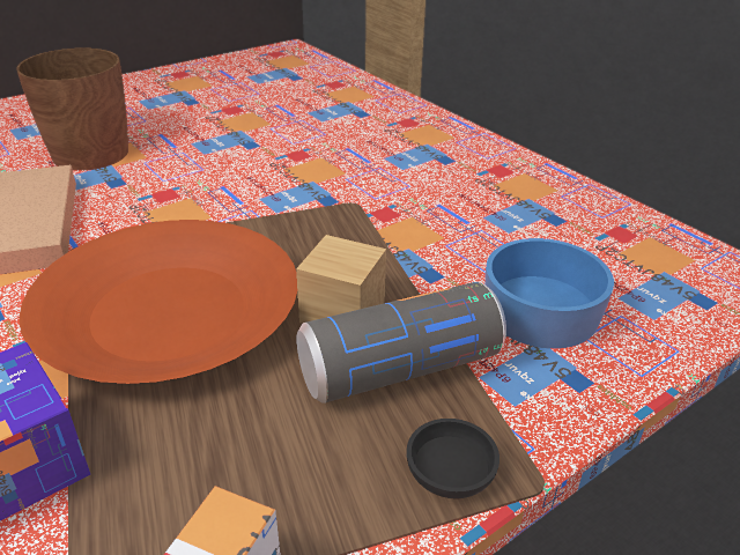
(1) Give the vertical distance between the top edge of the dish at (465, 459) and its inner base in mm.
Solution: 10
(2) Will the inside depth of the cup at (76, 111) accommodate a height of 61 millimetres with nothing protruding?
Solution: yep
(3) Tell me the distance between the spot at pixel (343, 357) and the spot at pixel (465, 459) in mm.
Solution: 95
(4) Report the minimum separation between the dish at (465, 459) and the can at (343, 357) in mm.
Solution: 37
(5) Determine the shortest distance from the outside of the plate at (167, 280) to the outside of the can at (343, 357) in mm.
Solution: 21
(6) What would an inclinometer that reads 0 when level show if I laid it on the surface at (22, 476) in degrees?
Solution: 90
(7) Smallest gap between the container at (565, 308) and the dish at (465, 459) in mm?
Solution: 103
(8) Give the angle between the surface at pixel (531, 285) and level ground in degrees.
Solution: 0
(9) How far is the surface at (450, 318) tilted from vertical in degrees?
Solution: 56
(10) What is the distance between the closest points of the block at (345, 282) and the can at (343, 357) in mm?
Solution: 12
